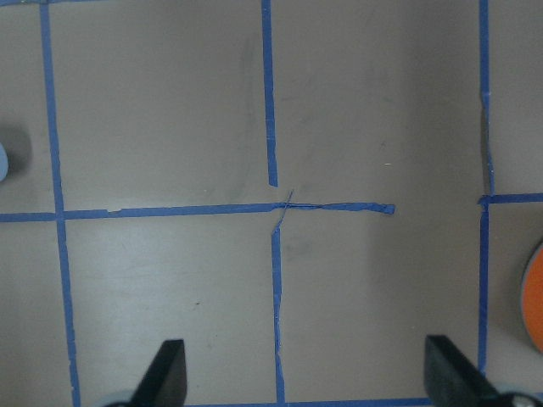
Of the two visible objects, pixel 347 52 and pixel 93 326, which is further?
pixel 93 326

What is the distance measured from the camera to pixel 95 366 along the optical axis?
1.523 feet

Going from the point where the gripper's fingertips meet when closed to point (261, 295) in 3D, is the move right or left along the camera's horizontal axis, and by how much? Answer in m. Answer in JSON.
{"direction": "left", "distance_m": 0.025}

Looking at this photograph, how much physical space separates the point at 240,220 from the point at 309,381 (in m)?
0.208

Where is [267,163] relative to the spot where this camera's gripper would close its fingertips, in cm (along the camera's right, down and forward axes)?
(-1.8, -10.4, 28.1)

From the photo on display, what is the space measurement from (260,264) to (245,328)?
0.079 m

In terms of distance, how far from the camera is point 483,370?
46.3 centimetres

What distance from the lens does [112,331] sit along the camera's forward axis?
460mm

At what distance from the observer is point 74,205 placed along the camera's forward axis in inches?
17.58

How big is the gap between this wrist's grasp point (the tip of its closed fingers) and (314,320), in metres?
0.310

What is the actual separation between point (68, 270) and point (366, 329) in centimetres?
35.2

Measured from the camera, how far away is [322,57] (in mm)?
430

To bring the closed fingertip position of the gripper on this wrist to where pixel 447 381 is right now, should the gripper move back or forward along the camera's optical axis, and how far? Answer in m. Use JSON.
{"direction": "back", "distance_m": 0.034}

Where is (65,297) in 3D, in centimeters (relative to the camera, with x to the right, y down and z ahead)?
(-24.0, 10.7, 45.6)

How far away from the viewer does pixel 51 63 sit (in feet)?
1.417

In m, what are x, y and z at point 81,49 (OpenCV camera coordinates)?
(-0.209, -0.170, 0.431)

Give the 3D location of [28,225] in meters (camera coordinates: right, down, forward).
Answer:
(-0.279, 0.023, 0.449)

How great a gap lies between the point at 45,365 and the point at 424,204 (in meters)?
0.481

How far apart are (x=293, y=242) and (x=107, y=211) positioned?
0.215 metres

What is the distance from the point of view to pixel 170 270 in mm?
453

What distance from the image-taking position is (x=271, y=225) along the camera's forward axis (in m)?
0.448

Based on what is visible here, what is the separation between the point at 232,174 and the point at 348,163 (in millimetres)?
130

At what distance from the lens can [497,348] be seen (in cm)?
46.1
